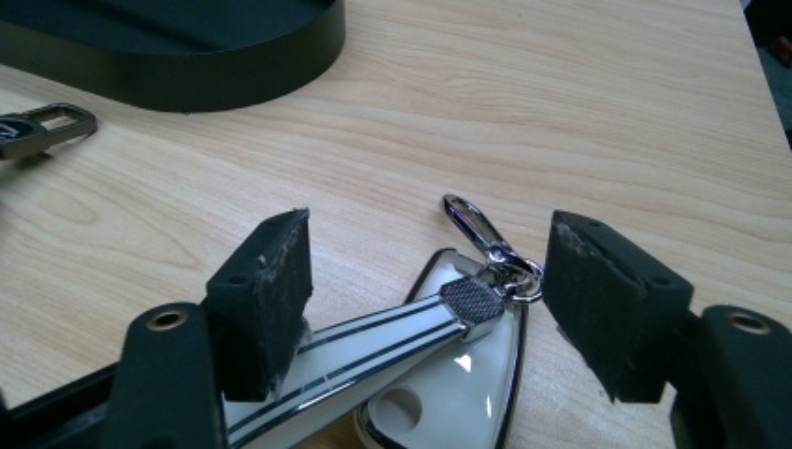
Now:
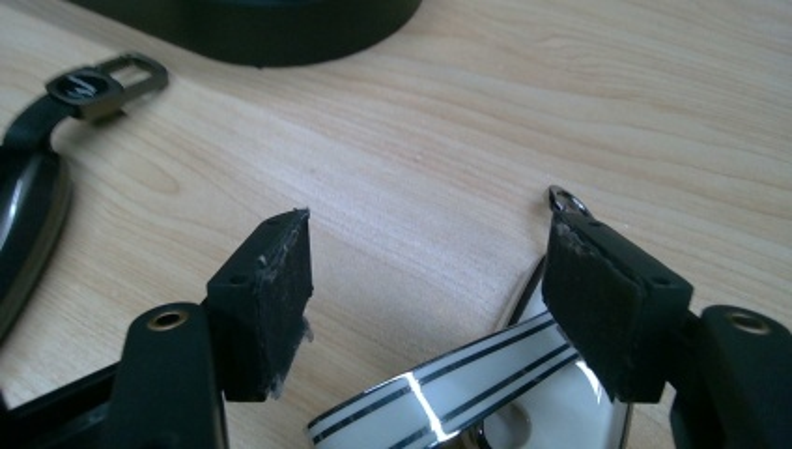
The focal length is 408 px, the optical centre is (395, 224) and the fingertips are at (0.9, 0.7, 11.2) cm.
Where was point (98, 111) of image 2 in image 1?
[20, 152]
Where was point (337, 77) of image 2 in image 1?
[258, 118]
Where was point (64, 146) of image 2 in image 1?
out of view
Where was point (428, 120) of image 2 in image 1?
[340, 149]
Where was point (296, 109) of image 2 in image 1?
[217, 146]
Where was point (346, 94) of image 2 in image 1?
[265, 131]
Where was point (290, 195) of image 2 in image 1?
[205, 219]
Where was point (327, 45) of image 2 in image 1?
[253, 91]
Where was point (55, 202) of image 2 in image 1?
out of view
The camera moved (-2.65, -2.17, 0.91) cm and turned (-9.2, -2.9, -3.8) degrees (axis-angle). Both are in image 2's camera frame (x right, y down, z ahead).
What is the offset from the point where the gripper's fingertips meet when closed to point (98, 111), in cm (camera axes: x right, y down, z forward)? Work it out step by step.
Match in image 1: (20, 152)
Lens distortion: small
Without the rotation = (20, 152) rotated by (9.2, 2.9, 3.8) degrees = (48, 62)
Parallax in x = 48 - 98 = -50 px
Pixels from centre = 48 - 395 = -347 px
Depth = (focal length * move right - pixels from centre * move ahead) / parallax = (408 * (-2.65) - (-347) * 0.91) / (-50) = (-1081.2 - (-315.77)) / (-50) = -765.43 / (-50) = 15.3 cm
Right of the camera: about -11.3 cm
Down from the camera: about -4.3 cm
From the fingertips = (right, down, depth) - fingertips = (-11.3, -4.3, 15.3) - (0.9, 0.7, 11.2) = (-12.2, -5.0, 4.1) cm
Between the fingers? no
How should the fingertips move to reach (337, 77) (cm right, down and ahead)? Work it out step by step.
Match in image 1: (258, 118)
Lens distortion: small
Without the rotation = (258, 118) rotated by (9.2, 2.9, 3.8) degrees = (283, 38)
Parallax in x = 283 - 337 = -54 px
Pixels from centre = 283 - 395 = -112 px
Depth = (focal length * move right - pixels from centre * move ahead) / parallax = (408 * (-2.65) - (-112) * 0.91) / (-54) = (-1081.2 - (-101.92)) / (-54) = -979.28 / (-54) = 18.1 cm
Right of the camera = (x - centre x) * depth / focal length = (337 - 395) * 18.1 / 408 = -2.6 cm
Down from the camera = (y - centre y) * depth / focal length = (77 - 224) * 18.1 / 408 = -6.5 cm
From the fingertips = (right, down, depth) - fingertips = (-2.6, -6.5, 18.1) - (0.9, 0.7, 11.2) = (-3.5, -7.2, 6.9) cm
Between the fingers? no
